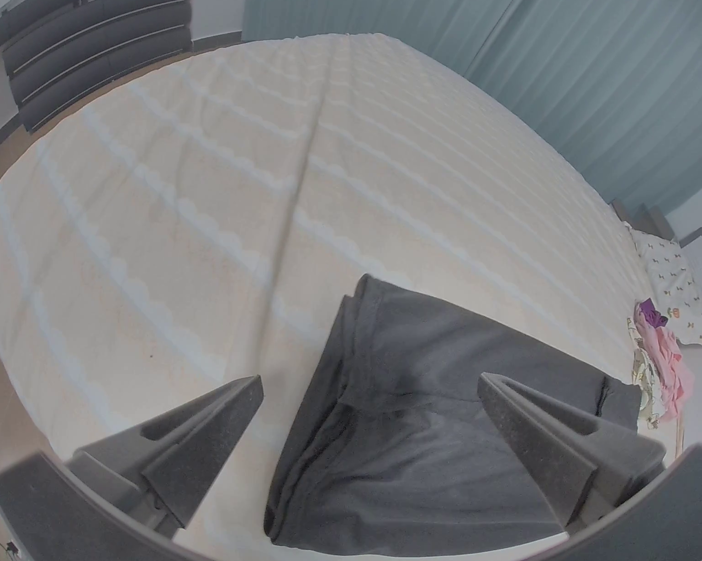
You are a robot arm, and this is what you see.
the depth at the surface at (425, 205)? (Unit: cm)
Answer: Roughly 26.8cm.
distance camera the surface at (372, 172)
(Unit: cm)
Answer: Roughly 26.2cm.
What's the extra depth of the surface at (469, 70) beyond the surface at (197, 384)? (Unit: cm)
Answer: Roughly 75.8cm.
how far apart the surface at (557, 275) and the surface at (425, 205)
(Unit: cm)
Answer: Roughly 26.7cm.
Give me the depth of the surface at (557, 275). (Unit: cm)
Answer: Roughly 30.8cm.
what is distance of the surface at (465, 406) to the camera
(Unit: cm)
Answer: Roughly 18.0cm.
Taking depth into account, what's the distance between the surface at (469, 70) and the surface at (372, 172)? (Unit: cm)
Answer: Roughly 132.2cm.
